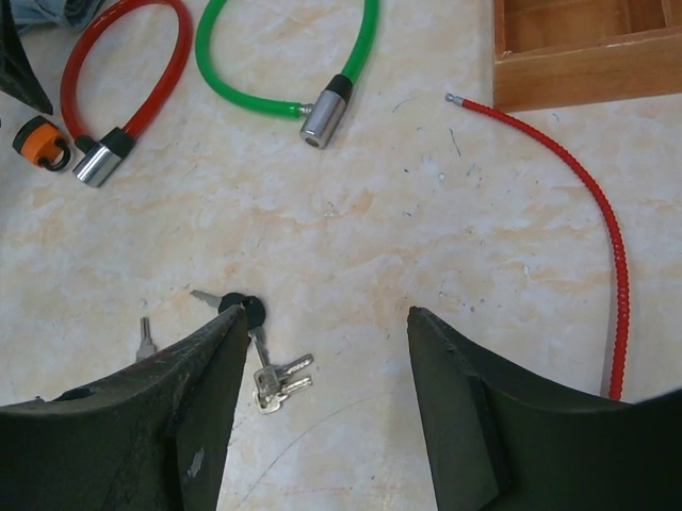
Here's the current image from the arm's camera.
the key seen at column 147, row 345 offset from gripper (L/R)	left by 5.7 inches
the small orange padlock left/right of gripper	left
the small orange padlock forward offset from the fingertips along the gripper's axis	11.3 inches
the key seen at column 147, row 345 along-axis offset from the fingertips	2.9 inches
